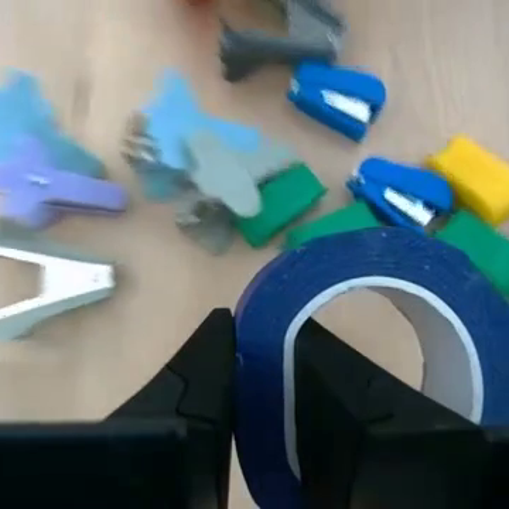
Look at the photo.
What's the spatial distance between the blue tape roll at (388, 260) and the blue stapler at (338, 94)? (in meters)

About 0.121 meters

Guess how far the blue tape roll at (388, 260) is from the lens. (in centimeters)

About 9.3 centimeters

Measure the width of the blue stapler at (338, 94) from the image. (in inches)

About 1.0 inches

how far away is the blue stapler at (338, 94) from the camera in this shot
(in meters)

About 0.191 meters

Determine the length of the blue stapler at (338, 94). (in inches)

About 1.5 inches

